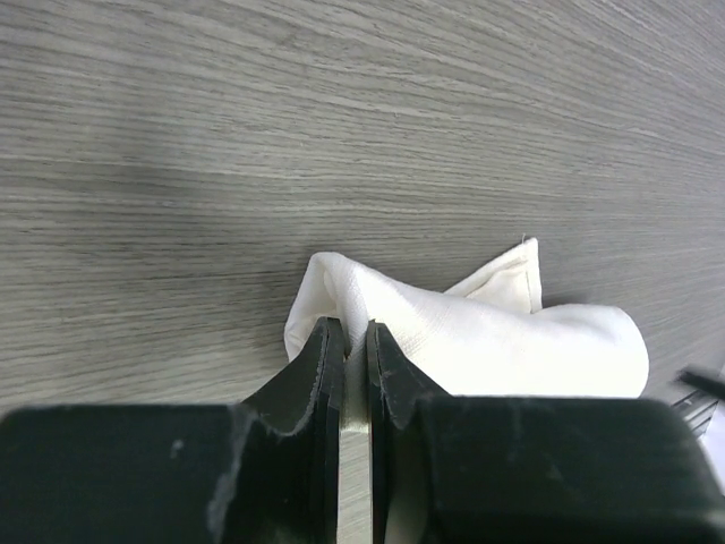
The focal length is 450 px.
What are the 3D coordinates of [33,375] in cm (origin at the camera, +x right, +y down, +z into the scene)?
(-9.0, 2.8, 12.0)

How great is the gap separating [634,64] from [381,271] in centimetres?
19.7

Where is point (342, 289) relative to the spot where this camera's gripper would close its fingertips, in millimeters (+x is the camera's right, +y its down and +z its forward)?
(-4, -13, 2)

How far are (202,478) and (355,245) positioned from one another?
0.469ft

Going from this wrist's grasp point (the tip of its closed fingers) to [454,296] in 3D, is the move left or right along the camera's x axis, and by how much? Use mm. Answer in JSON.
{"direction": "right", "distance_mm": 43}

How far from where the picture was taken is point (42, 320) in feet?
0.384

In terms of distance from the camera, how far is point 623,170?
0.277 meters

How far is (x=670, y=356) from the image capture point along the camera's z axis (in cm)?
46.8

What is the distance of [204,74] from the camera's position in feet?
0.398

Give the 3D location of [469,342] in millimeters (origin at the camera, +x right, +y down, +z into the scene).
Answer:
(42, 27, 177)

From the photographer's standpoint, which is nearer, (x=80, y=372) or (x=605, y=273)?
(x=80, y=372)

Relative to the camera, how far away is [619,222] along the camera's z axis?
29.6 centimetres

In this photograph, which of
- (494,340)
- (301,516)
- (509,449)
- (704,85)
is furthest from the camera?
(704,85)

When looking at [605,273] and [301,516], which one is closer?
[301,516]

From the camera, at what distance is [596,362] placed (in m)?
0.233

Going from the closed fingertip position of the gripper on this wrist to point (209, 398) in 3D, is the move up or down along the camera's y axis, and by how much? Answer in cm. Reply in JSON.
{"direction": "down", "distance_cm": 2.5}

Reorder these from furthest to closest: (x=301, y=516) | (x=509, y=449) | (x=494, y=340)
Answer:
1. (x=494, y=340)
2. (x=301, y=516)
3. (x=509, y=449)

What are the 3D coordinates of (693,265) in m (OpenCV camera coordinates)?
(0.313, -0.008, 0.417)

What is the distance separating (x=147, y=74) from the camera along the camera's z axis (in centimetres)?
11.3

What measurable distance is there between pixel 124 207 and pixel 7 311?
0.038 meters

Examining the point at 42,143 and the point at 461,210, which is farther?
the point at 461,210

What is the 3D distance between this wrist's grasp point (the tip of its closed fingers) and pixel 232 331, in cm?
4.1

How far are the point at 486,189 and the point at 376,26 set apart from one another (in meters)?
0.090

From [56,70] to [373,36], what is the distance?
0.093 meters

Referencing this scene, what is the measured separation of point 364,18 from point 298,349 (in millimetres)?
116

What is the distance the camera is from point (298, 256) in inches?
6.20

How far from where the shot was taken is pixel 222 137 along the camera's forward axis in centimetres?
13.0
